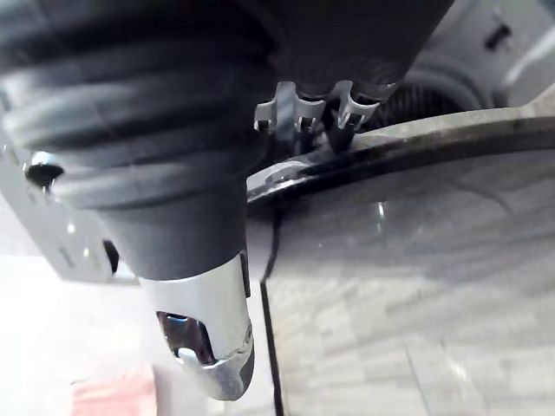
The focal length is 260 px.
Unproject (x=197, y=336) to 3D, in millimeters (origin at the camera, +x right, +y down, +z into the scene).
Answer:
(-18, 30, 66)

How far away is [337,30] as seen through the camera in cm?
6.8

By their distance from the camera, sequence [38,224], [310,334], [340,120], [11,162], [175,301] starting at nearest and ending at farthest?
[175,301]
[340,120]
[11,162]
[38,224]
[310,334]

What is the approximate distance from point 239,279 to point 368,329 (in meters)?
0.904

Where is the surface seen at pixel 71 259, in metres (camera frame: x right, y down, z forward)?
(-0.248, 0.053, 0.327)

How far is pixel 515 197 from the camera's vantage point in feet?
0.916

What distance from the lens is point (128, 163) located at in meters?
0.048

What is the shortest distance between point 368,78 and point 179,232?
9.5 centimetres

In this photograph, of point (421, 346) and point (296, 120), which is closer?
point (296, 120)

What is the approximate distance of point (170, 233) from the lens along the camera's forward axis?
5.4 centimetres

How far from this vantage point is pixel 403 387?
0.716 meters

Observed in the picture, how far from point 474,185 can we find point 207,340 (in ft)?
0.969

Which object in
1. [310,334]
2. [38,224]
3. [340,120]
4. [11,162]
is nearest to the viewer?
[340,120]

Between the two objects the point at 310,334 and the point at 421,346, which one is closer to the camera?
the point at 421,346

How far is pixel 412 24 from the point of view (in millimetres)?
75

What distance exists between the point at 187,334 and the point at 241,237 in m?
0.028

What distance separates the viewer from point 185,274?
0.059m

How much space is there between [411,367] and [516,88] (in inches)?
29.04

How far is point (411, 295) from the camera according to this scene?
708mm

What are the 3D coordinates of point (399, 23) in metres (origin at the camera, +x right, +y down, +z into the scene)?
(0.037, -0.055, 0.074)

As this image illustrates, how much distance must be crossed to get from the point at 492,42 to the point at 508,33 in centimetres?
1.0

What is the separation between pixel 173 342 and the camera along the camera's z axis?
2.65 inches

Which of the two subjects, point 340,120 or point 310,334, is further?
point 310,334
